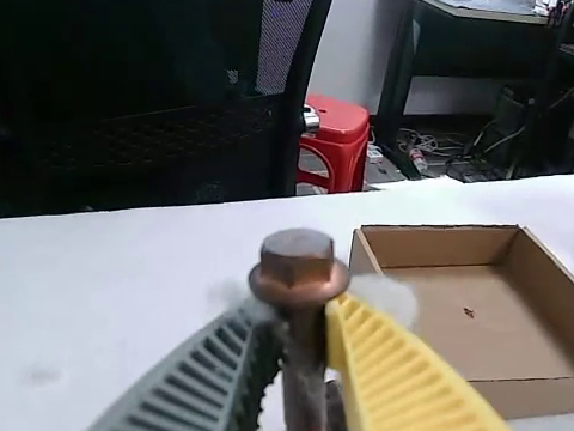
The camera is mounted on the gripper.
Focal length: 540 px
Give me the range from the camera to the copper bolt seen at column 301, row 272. 10.9 centimeters
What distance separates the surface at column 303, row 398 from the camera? 12.2 centimeters
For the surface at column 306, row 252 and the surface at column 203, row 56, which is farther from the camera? the surface at column 203, row 56
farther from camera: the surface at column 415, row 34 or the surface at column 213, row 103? the surface at column 415, row 34
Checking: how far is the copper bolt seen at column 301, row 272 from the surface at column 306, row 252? 0.4 centimeters
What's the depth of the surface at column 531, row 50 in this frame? 241.2 centimeters
